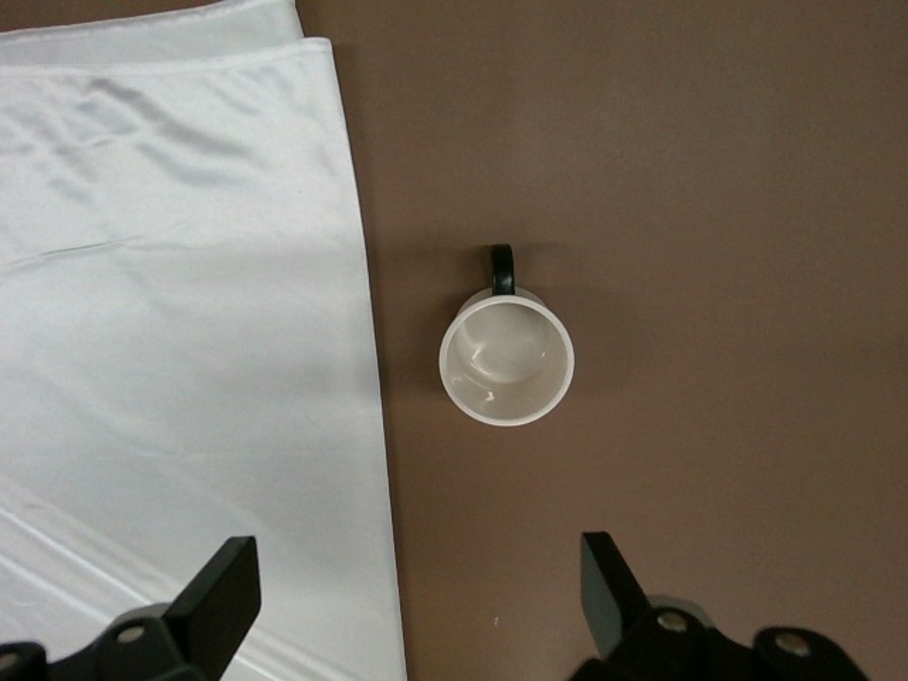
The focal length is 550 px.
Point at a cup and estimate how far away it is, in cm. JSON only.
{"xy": [505, 358], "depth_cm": 46.9}
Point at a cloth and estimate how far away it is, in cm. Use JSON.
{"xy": [190, 403], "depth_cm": 49.9}
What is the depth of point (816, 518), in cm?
48.7
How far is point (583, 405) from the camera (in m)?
0.477
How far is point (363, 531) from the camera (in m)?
0.520
